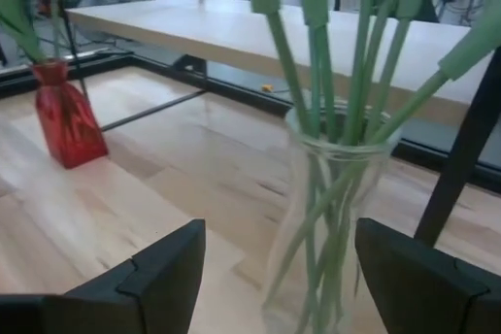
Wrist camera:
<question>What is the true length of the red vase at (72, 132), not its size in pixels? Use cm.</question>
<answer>10.9 cm</answer>
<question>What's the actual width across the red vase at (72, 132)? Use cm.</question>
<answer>5.3 cm</answer>
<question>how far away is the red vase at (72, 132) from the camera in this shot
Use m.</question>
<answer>0.341 m</answer>
